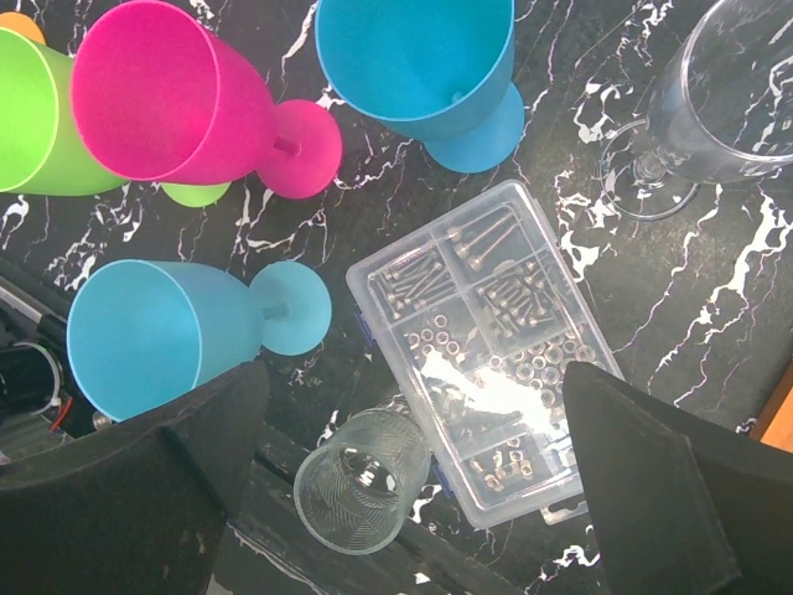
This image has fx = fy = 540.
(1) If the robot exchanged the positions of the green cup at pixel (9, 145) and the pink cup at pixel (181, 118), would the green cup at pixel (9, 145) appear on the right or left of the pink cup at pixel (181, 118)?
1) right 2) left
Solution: 1
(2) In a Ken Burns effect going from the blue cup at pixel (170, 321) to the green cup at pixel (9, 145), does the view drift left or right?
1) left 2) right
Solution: 1
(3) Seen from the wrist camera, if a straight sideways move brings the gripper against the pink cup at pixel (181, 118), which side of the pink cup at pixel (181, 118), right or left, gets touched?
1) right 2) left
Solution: 1
